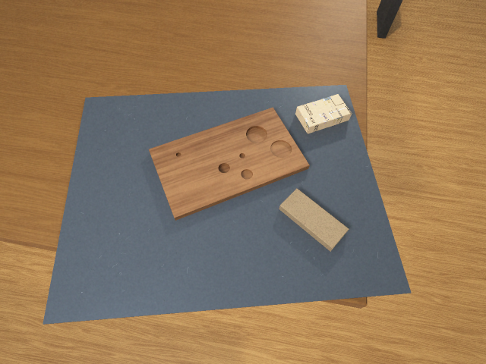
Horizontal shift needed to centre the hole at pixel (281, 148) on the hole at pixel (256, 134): 43 mm
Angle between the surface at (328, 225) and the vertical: 90 deg
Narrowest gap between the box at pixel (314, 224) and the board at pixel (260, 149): 26 mm
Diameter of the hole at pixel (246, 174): 16 mm
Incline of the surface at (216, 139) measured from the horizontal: 0 deg
